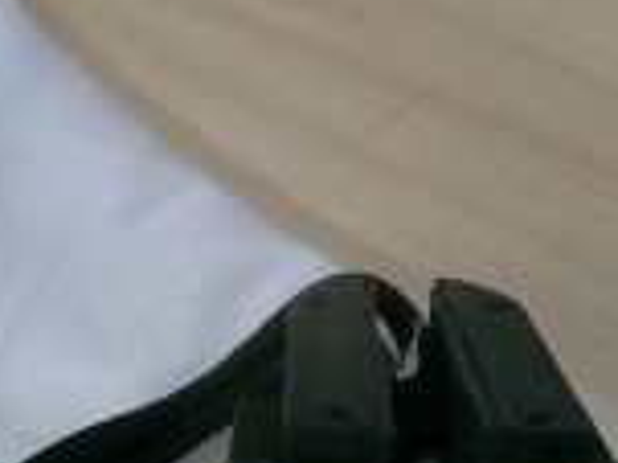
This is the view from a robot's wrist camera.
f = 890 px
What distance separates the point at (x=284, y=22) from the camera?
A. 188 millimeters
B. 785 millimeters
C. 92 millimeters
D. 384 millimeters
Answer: A
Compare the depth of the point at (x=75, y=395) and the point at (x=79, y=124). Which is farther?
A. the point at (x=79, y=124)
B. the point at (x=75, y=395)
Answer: A
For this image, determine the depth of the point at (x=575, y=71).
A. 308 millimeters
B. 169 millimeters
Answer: B
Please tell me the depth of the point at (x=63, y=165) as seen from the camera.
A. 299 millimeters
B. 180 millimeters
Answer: B
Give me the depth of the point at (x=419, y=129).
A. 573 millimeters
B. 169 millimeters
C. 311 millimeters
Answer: B
